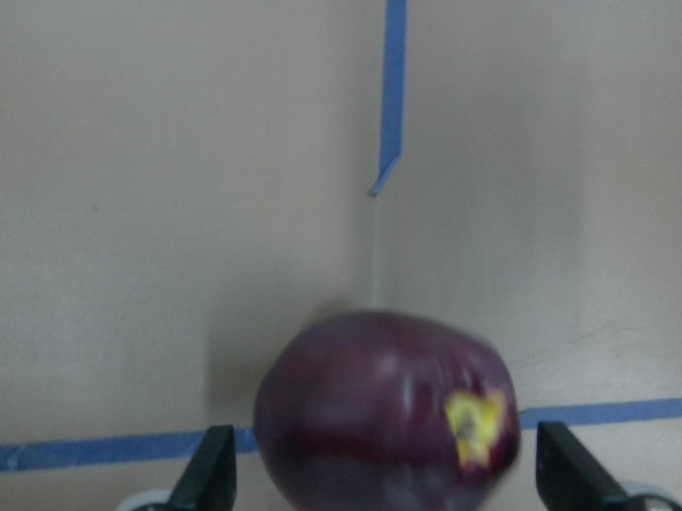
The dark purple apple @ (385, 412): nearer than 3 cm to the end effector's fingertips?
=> yes
